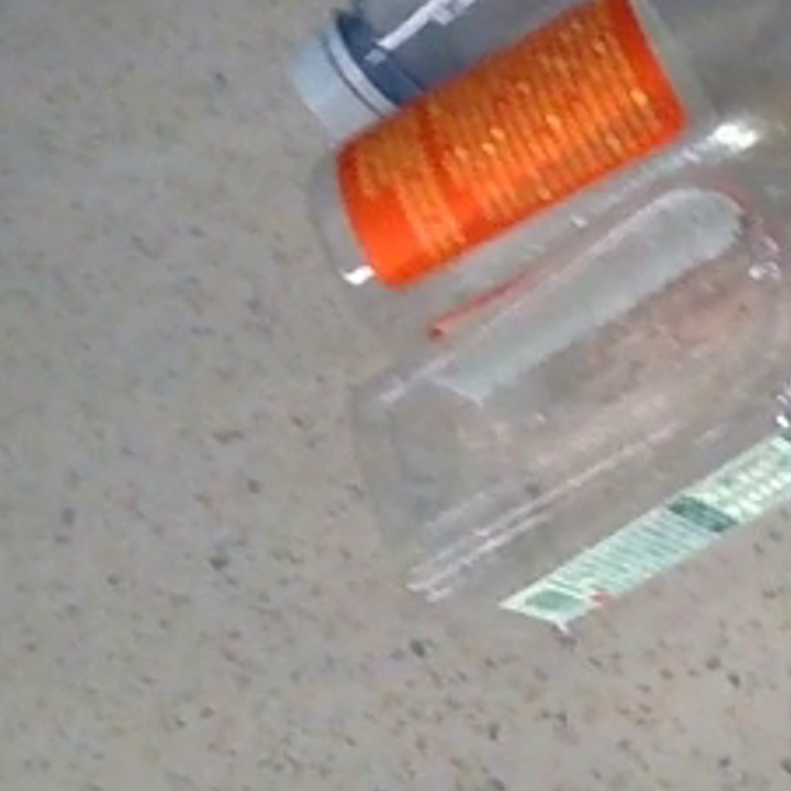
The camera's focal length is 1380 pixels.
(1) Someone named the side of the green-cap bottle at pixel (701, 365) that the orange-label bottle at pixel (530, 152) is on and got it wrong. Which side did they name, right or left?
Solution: right
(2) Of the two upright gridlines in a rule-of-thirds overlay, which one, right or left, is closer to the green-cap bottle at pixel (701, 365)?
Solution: right
